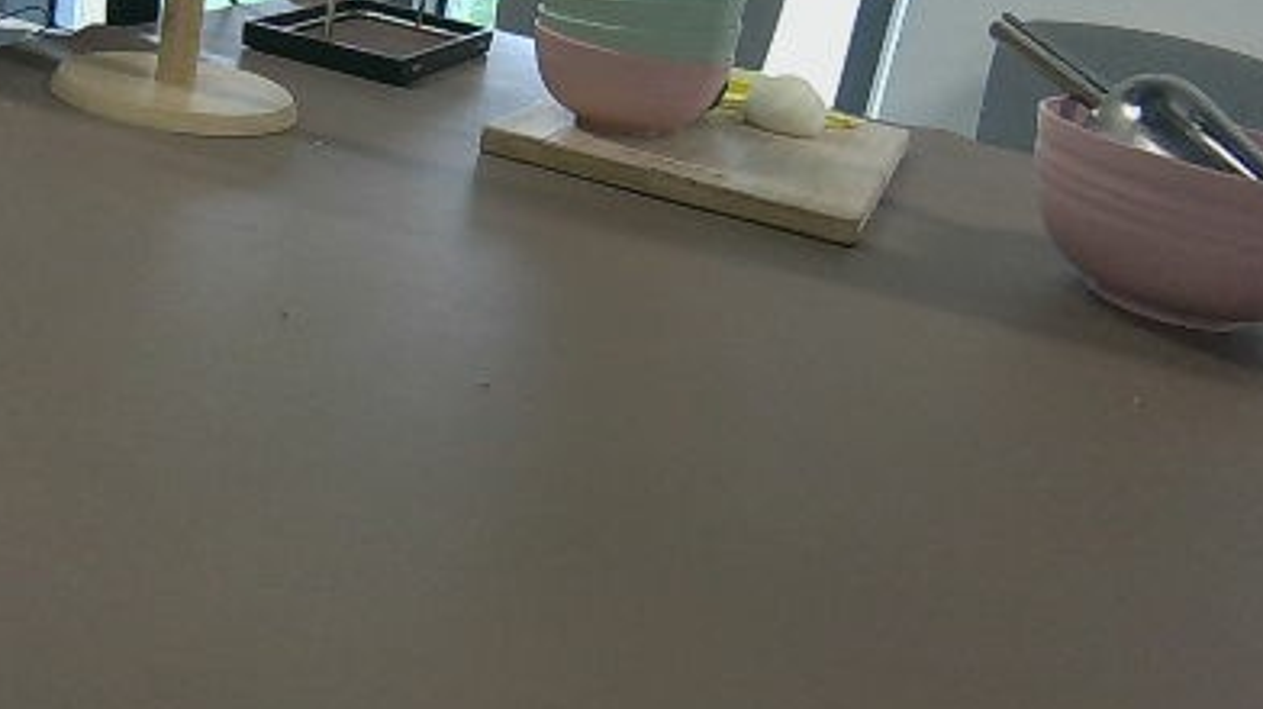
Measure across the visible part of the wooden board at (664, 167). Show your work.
Physical span ≈ 26.0 cm
Edge pixels: (486, 153), (885, 185)
Span in pixels = sqrt((885 - 486)^2 + (185 - 153)^2) = 400 px
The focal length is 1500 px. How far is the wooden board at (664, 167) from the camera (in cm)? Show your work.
Depth = focal length * physical span / span in pixels = 1500 * 26.0 / 400 = 97.5 cm
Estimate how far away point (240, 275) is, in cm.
65.8
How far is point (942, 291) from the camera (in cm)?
82.0
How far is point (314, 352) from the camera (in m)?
0.592
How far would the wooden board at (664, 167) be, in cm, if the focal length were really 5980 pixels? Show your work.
Depth = focal length * physical span / span in pixels = 5980 * 26.0 / 400 = 388.7 cm
